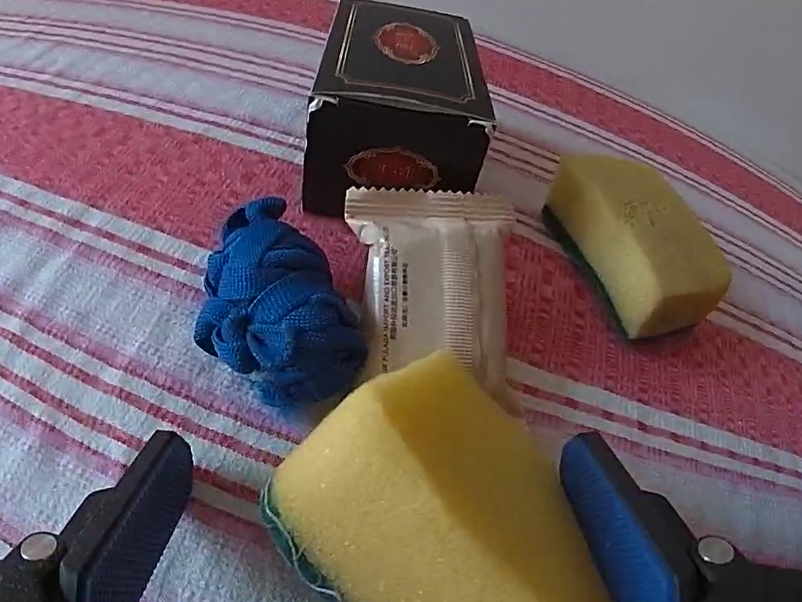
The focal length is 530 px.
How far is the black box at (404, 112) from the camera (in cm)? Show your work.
Actual size ≈ 5.4 cm
Edges: (309, 104), (495, 121)
Apparent size = √((495 − 309)² + (121 − 104)²) = 187 px
Distance = focal length × actual size / apparent size = 530 × 5.4 / 187 = 15.3 cm
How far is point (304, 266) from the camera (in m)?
0.128
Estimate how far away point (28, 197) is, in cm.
15.9
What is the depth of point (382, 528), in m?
0.084
